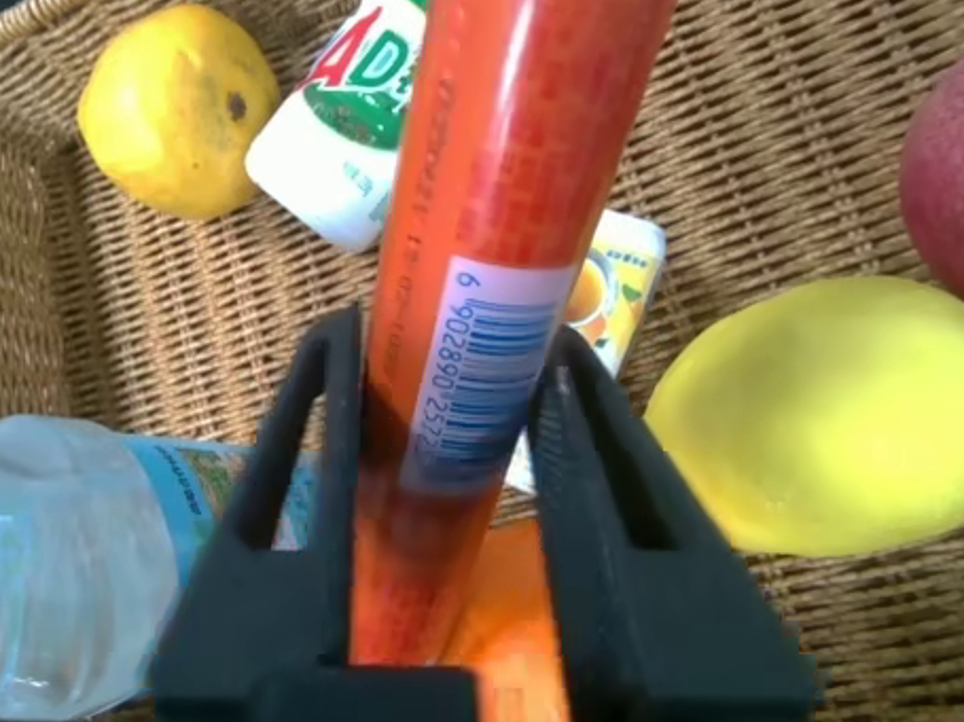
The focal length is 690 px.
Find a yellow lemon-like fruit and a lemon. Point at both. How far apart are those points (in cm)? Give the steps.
Yellow lemon-like fruit: pixel (183, 89), depth ~ 22.3 cm
Lemon: pixel (842, 407), depth ~ 14.4 cm
Gap across the image ~ 19.0 cm
Depth gap = 22.3 - 14.4 = 7.9 cm
Total distance = sqrt(gap across the image**2 + depth gap**2) = sqrt(19.0**2 + 7.9**2) = 20.6 cm
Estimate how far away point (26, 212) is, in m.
0.292
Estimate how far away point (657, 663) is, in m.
0.064
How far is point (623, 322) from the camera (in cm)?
18.0
